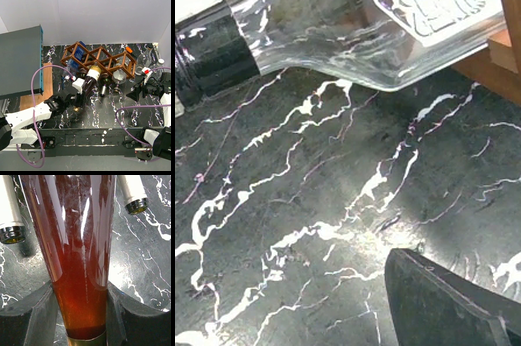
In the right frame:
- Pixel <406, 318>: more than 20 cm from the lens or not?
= nope
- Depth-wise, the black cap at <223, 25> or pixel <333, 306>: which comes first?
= black cap at <223, 25>
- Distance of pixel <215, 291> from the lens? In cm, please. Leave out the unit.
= 29.5
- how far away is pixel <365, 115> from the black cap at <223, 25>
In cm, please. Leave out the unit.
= 16.8
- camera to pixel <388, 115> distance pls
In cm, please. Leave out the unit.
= 32.2
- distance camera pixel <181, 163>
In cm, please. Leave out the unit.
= 31.9
